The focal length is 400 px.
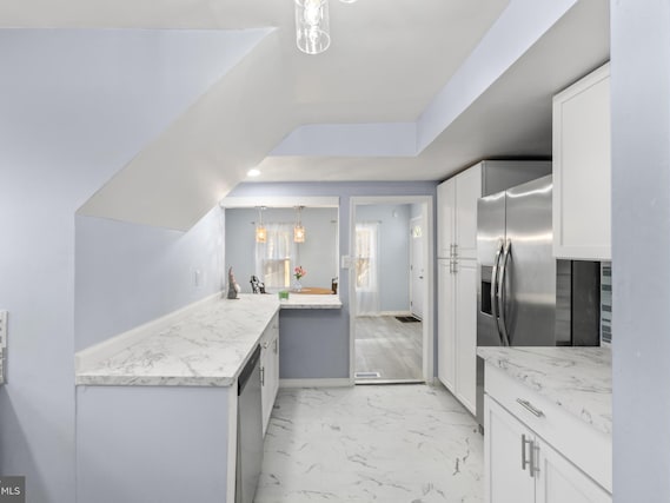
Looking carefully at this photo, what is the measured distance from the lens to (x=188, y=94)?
65.0 inches

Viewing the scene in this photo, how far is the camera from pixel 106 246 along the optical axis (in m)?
1.88

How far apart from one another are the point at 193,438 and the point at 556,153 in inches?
76.5

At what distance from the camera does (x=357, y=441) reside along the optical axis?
9.51ft

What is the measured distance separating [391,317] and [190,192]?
20.3 feet

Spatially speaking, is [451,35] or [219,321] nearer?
[451,35]

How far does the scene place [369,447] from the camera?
2814mm

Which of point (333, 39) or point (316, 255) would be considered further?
point (316, 255)

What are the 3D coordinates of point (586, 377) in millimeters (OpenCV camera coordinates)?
(910, 456, 1485)

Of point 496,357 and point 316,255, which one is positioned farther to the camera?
point 316,255

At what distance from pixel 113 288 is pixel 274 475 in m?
1.48

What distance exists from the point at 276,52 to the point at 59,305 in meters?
1.41

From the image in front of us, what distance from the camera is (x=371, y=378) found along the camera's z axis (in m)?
4.31

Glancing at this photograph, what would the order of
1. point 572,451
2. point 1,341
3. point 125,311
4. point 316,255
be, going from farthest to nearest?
point 316,255, point 125,311, point 1,341, point 572,451

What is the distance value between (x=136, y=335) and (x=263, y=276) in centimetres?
586

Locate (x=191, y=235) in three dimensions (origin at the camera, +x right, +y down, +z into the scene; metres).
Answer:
(-1.17, -0.13, 3.21)

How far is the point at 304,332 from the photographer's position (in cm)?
408

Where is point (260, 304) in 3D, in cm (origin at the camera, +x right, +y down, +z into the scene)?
(-71, 50, 378)

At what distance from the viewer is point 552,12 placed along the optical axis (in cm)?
124

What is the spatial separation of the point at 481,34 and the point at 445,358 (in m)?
2.92

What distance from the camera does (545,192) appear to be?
2.15 m

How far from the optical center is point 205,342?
2203 millimetres

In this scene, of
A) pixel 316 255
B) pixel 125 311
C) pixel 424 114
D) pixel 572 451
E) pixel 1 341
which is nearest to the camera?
pixel 572 451
